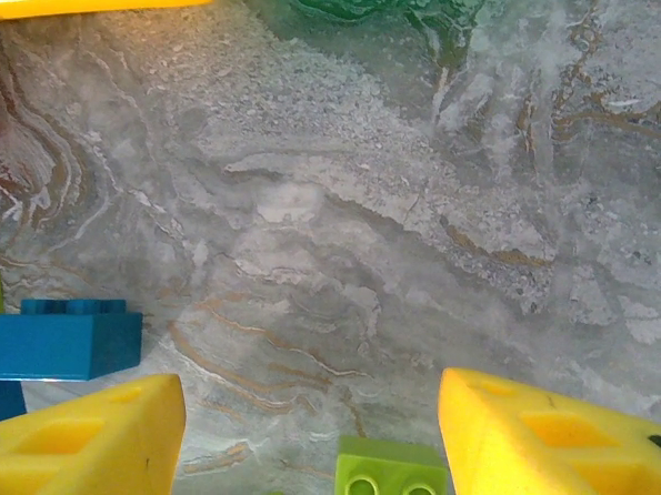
**Question:** Which object has less sideways clearance from the picture's right border, the green stud block seen at [389, 472] or the lone blue brick seen at [67, 344]?
**Answer:** the green stud block

**Question:** Which border of the frame, right or left, lies nearest the lone blue brick seen at [67, 344]?
**Answer:** left

